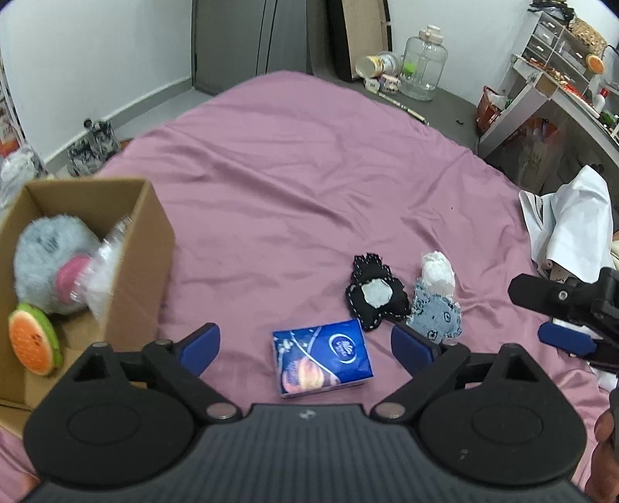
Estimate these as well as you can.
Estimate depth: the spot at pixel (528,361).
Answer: Approximately 70 millimeters.
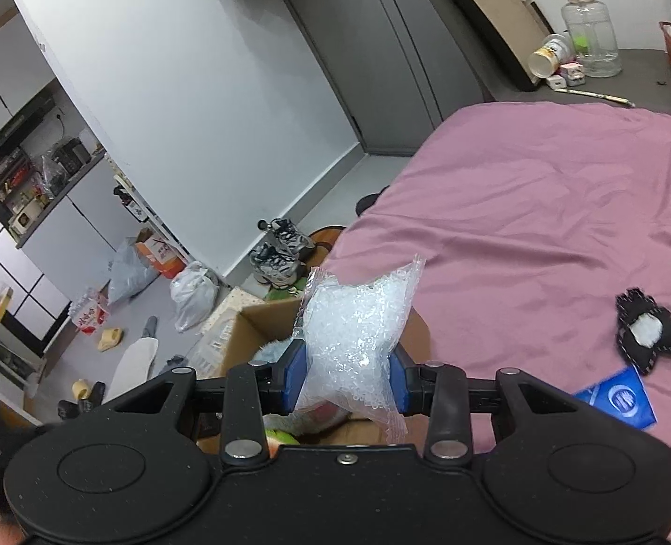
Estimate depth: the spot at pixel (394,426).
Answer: Approximately 130 millimeters.
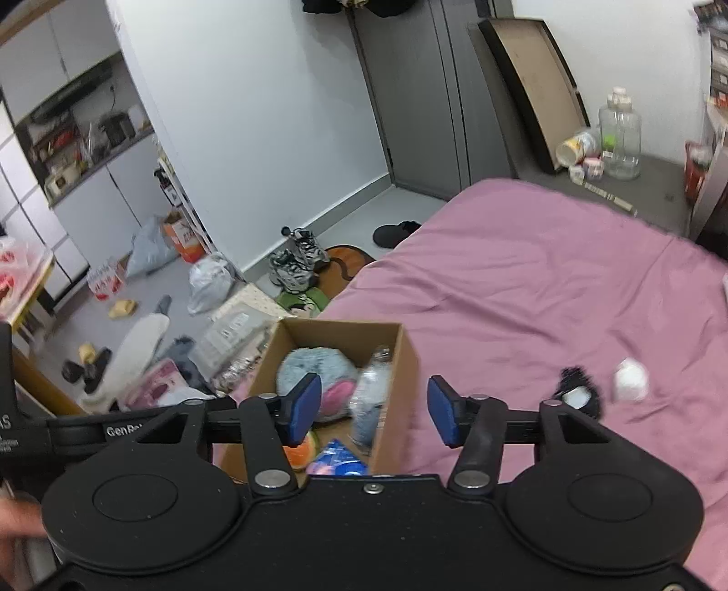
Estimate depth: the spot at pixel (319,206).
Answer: Approximately 1538 millimeters.
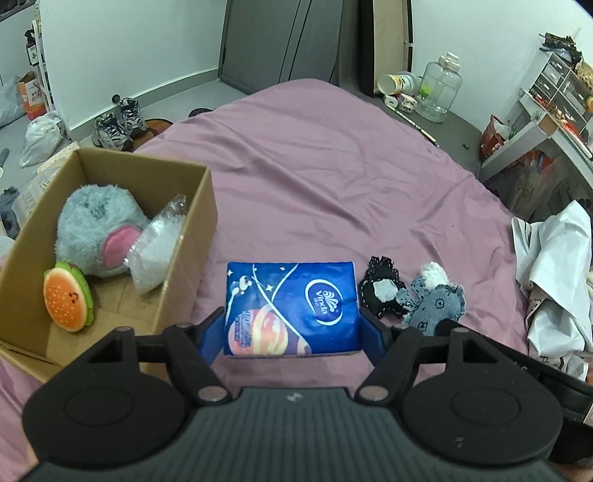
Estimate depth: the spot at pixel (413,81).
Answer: Approximately 681 millimeters.
